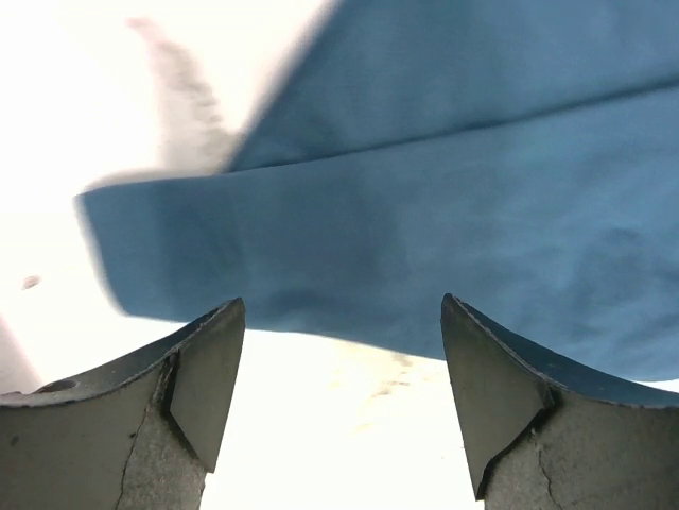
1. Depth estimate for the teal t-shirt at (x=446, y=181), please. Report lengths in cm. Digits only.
16.6
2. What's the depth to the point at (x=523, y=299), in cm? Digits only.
19.4
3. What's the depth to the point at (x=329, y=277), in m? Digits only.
0.177
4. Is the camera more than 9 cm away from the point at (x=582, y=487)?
No
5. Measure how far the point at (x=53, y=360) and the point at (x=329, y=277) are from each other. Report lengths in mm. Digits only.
124
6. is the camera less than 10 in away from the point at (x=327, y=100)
Yes
